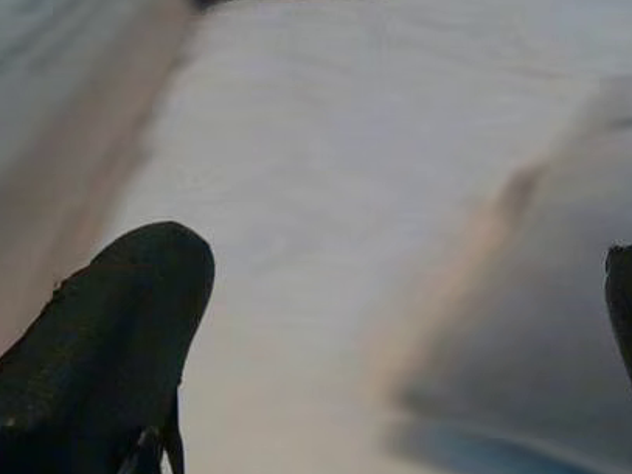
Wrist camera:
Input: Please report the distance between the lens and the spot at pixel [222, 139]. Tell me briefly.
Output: 59.3 centimetres from the camera.
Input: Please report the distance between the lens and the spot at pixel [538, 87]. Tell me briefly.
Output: 62.8 centimetres from the camera.
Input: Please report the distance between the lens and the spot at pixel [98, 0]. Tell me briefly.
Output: 64.6 centimetres from the camera.
